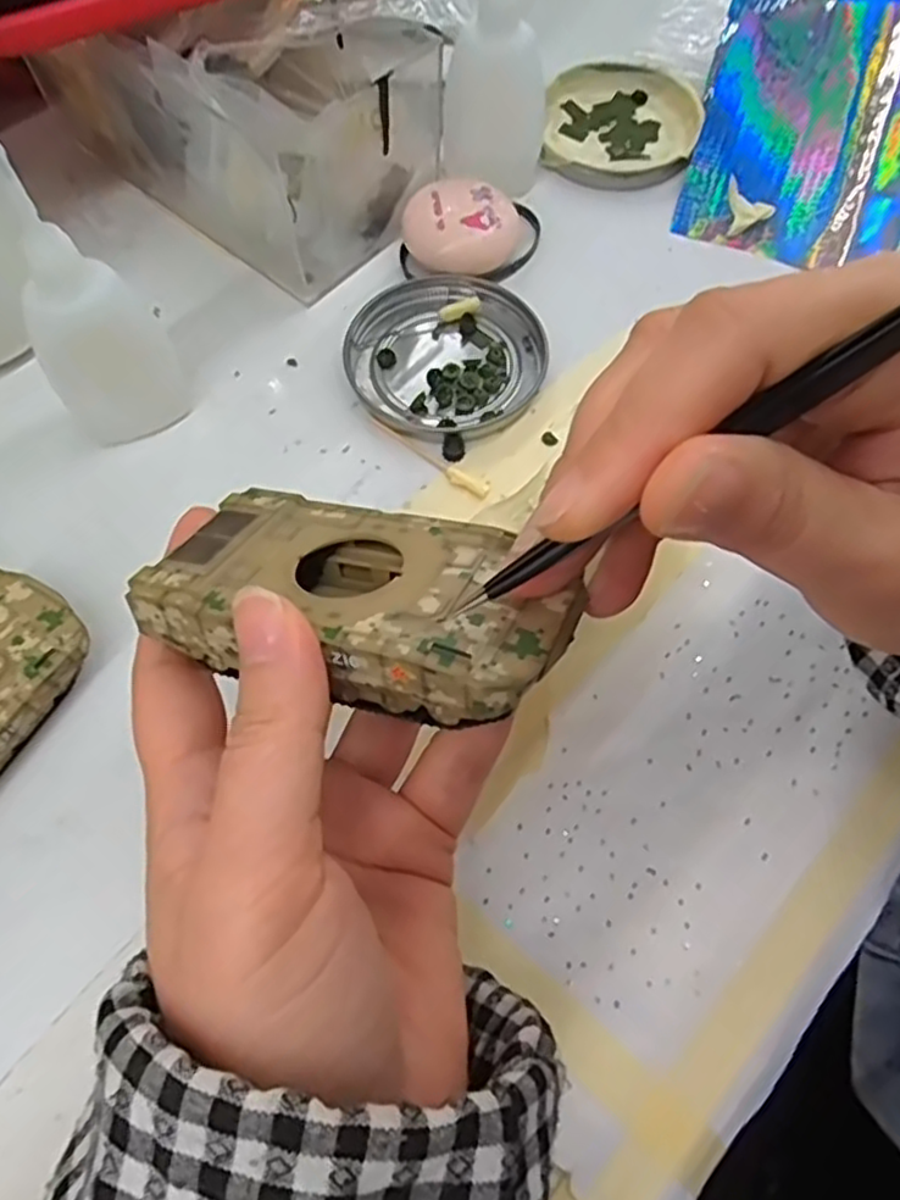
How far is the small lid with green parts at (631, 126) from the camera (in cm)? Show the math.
Edge pixels: (545, 123), (702, 123)
Real span ≈ 7.6 cm
Apparent span = 702 − 545 = 157 px
Focal length ≈ 780 px
Distance = focal length × real span / apparent span = 780 × 7.6 / 157 = 37.8 cm
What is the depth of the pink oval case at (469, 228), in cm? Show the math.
Edge pixels: (401, 227), (521, 227)
Real span ≈ 5.1 cm
Apparent span = 521 − 401 = 120 px
Distance = focal length × real span / apparent span = 780 × 5.1 / 120 = 33.1 cm
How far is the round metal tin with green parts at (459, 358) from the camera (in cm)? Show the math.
Edge pixels: (342, 358), (549, 358)
Real span ≈ 8.4 cm
Apparent span = 549 − 342 = 207 px
Distance = focal length × real span / apparent span = 780 × 8.4 / 207 = 31.7 cm
